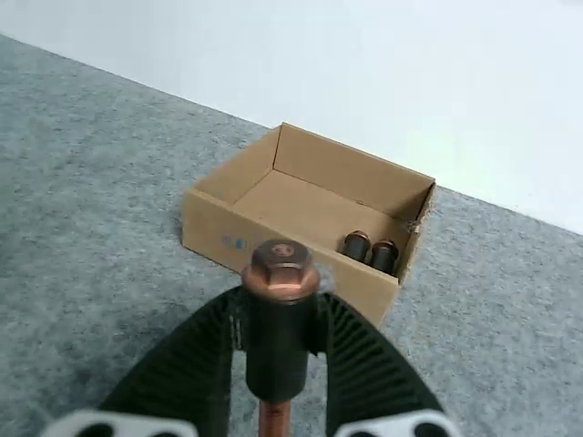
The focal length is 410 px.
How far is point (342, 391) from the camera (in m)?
0.086
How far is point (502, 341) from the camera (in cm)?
28.7
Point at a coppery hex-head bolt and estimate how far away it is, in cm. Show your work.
Location: (282, 272)
Opposite edges: (244, 270), (316, 270)
Apparent span = 316 − 244 = 72 px
True span ≈ 2.0 cm
Distance from the camera = focal length × true span / apparent span = 410 × 2.0 / 72 = 11.4 cm
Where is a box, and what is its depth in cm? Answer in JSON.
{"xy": [298, 186], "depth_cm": 39.4}
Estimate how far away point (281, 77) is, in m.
0.458
